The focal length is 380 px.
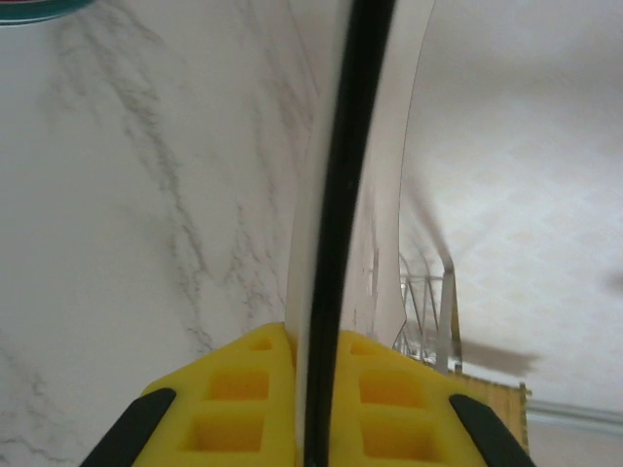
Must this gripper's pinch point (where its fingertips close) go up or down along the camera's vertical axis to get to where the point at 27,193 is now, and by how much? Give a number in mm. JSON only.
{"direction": "up", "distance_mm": 44}

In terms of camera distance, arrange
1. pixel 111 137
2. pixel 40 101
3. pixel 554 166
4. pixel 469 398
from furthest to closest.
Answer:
1. pixel 554 166
2. pixel 111 137
3. pixel 40 101
4. pixel 469 398

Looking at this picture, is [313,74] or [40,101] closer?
[40,101]

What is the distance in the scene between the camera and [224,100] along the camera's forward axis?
24.6 centimetres

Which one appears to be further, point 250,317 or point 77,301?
point 250,317

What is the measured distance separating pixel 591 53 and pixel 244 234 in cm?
30.0

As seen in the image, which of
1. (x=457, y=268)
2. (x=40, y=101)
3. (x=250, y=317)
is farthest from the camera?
(x=457, y=268)

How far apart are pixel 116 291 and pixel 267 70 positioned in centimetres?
20.4

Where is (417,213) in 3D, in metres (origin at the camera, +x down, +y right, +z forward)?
(-0.023, 0.133, 0.472)

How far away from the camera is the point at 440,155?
40.0cm

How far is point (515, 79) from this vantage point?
323 mm

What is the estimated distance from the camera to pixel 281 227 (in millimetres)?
314

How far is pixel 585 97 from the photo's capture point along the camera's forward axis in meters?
0.32

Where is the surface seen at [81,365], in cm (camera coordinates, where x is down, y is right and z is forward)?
(5.5, -9.5, 15.6)

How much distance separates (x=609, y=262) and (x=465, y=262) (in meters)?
0.16

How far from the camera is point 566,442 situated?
2.396 ft

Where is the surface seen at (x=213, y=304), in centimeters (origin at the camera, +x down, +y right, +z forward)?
(4.4, -5.9, 23.4)

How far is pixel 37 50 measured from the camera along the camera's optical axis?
0.466 ft

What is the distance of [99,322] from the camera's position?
164 mm

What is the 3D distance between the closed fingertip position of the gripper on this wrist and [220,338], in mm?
160

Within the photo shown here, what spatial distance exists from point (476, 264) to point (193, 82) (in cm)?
43.1

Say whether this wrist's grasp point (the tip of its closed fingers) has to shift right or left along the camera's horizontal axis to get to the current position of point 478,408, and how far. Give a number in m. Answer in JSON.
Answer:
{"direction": "right", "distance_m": 0.026}

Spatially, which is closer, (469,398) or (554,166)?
(469,398)

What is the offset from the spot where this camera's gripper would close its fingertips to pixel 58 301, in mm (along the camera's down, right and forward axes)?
(-2, -100, 53)

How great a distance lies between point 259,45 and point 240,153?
90 millimetres

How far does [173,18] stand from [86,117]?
84 millimetres

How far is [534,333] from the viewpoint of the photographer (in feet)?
1.93
